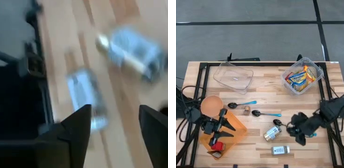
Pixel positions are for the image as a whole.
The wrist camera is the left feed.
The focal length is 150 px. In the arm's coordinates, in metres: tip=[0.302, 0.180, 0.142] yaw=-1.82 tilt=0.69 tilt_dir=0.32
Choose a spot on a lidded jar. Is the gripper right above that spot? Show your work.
Lidded jar: pixel (131, 51)
Going straight down, the gripper lands at: (146, 114)
Error right in the picture ~ -0.006 m
Error up in the picture ~ 0.086 m
Picture right, in the arm's axes = (cos(yaw), sin(yaw)) = (cos(-1.82), sin(-1.82)) = (-0.247, -0.969)
Picture up, in the arm's axes = (-sin(yaw), cos(yaw)) = (0.969, -0.247)
Move = error right * picture right + error up * picture up = -0.006 * (-0.247, -0.969) + 0.086 * (0.969, -0.247) = (0.085, -0.015) m
Goal = tip + move = (0.302, 0.180) + (0.085, -0.015) = (0.387, 0.165) m
Distance to move = sqrt(0.085**2 + (-0.015)**2) = 0.086 m
Lined up (within 0.02 m)? 0.086 >= 0.02, so no
